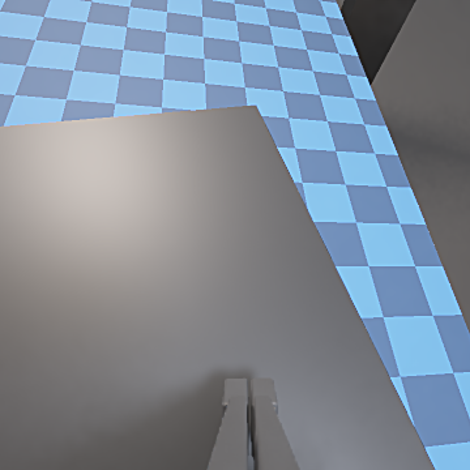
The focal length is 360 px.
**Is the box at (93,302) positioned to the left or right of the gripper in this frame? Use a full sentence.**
Relative to my fingers, the box at (93,302) is on my left.

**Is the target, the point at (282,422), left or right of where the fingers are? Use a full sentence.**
In this image, the point at (282,422) sits on the gripper's right.

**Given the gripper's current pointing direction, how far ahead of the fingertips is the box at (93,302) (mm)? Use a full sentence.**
Ignoring sideways offset, the box at (93,302) is ahead of the fingertips along the gripper's axis by 23 millimetres.

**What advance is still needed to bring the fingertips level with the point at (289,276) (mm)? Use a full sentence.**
The along-axis distance from the fingertips to the point at (289,276) works out to 44 millimetres.

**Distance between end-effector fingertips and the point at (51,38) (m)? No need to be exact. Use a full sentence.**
The Euclidean distance from the gripper fingertips to the point at (51,38) is 0.33 metres.

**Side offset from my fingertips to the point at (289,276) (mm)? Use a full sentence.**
The lateral offset of the point at (289,276) from the gripper fingertips is 20 millimetres to the right.

